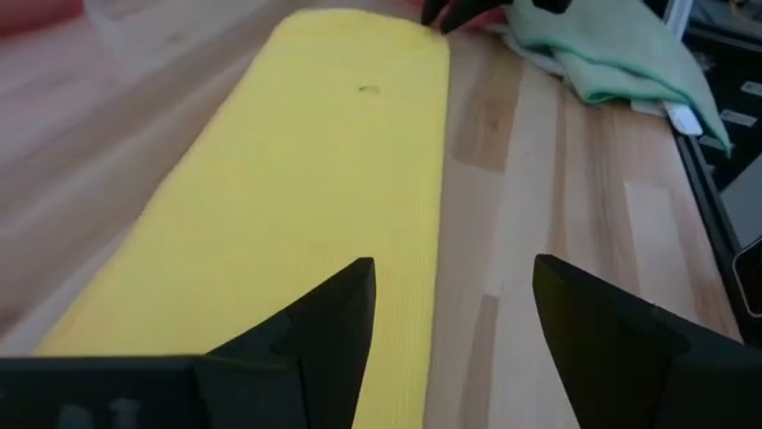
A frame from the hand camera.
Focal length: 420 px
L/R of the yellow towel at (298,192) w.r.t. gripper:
left
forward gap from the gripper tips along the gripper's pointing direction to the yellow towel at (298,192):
0.13 metres
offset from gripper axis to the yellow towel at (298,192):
0.08 metres left / 0.02 metres down
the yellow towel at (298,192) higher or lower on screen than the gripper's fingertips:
higher
